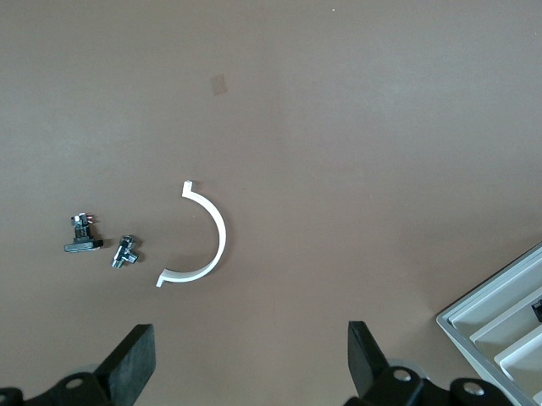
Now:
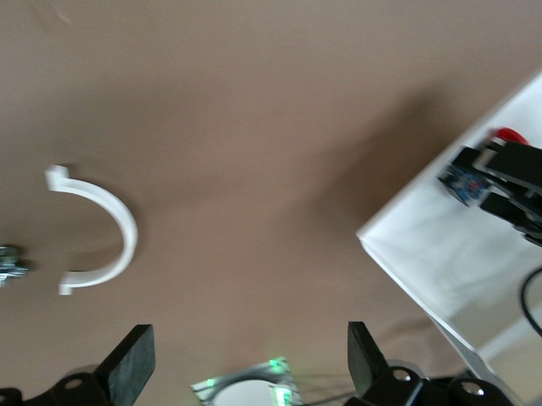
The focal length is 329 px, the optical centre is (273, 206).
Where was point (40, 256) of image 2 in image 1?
[150, 250]
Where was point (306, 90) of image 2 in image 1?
[379, 155]
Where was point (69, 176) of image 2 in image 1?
[192, 189]
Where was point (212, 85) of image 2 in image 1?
[310, 141]
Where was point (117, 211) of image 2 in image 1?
[219, 223]
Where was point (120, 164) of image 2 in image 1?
[231, 188]
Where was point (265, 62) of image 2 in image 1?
[351, 131]
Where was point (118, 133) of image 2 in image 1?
[237, 164]
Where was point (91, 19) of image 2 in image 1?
[243, 91]
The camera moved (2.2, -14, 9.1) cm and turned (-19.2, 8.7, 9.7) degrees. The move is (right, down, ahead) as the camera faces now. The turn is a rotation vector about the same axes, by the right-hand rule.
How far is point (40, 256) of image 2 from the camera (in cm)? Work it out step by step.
Match in image 1: (150, 250)
Lens distortion: small
With the camera's turn undone = (150, 250) rotated by (19.2, -8.7, -9.7) degrees = (89, 164)
Parallax in y = 164 − 256 = -92 px
Pixels from centre = 164 − 206 = -42 px
Depth = (focal length × move down − pixels from centre × move ahead) / parallax = (329 × (-14) − (-42) × 9.1) / (-92) = (-4606 − (-382.2)) / (-92) = -4223.8 / (-92) = 45.9 cm
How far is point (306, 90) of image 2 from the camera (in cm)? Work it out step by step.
Match in image 1: (379, 155)
Lens distortion: small
With the camera's turn undone = (379, 155) rotated by (19.2, -8.7, -9.7) degrees = (315, 20)
Parallax in y = 20 − 90 = -70 px
Pixels from centre = 20 − 206 = -186 px
Depth = (focal length × move down − pixels from centre × move ahead) / parallax = (329 × (-14) − (-186) × 9.1) / (-70) = (-4606 − (-1692.6)) / (-70) = -2913.4 / (-70) = 41.6 cm
